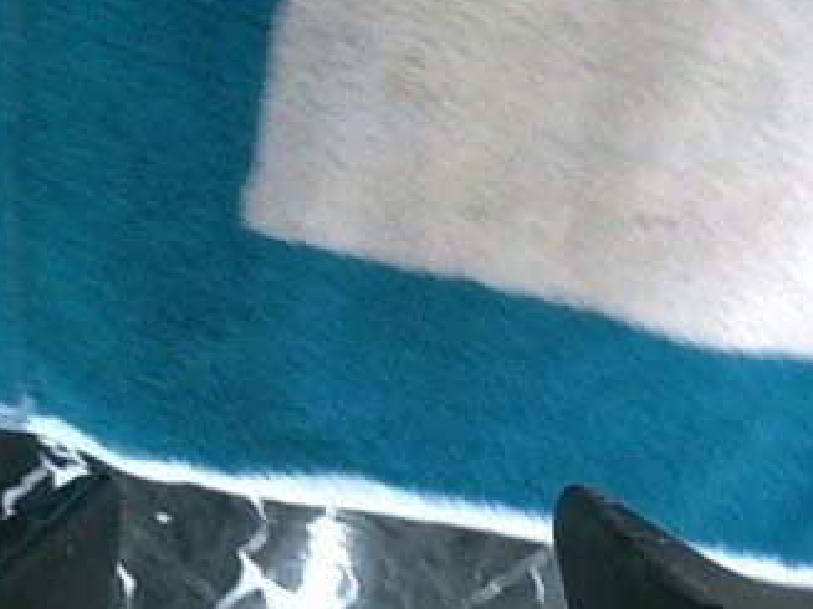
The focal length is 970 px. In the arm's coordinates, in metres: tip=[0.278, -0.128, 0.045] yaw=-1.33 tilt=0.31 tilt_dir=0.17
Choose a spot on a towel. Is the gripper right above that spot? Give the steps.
Towel: at (421, 150)
Spot straight below the gripper: (335, 396)
Gap right in the image ≈ 0.013 m
Gap up in the image ≈ 0.046 m
Image right, in the arm's axes = (cos(yaw), sin(yaw)) = (cos(-1.33), sin(-1.33)) = (0.238, -0.971)
Image up, in the arm's axes = (-sin(yaw), cos(yaw)) = (0.971, 0.238)
Move = gap right · image right + gap up · image up = 0.013 · (0.238, -0.971) + 0.046 · (0.971, 0.238) = (0.048, -0.002) m
New position = tip + move = (0.278, -0.128) + (0.048, -0.002) = (0.326, -0.130) m
Length of the move = √(0.048² + (-0.002)²) = 0.048 m
Lined up (within 0.02 m)? 0.048 ≥ 0.02, so no
